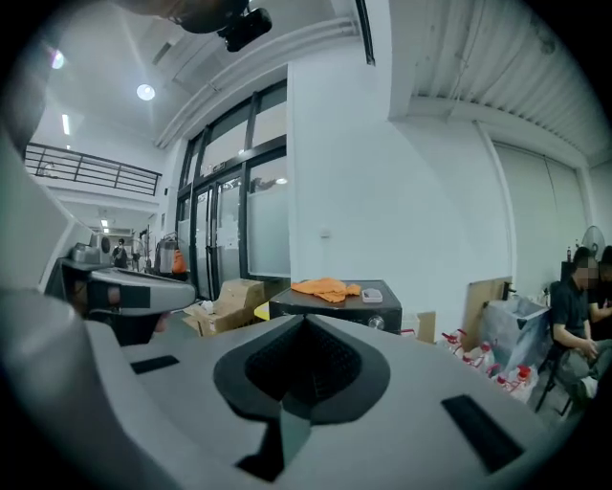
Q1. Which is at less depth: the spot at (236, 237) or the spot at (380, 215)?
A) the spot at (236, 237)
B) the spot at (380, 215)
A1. B)

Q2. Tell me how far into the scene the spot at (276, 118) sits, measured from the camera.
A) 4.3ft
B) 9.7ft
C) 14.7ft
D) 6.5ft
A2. D)

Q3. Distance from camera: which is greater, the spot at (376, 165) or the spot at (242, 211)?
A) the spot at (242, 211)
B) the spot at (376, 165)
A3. A)

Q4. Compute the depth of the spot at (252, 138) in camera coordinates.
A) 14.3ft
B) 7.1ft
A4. B)

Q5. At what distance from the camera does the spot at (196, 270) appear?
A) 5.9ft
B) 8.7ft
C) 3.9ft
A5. B)

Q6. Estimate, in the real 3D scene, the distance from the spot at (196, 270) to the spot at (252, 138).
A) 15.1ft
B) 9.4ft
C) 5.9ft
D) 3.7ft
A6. B)

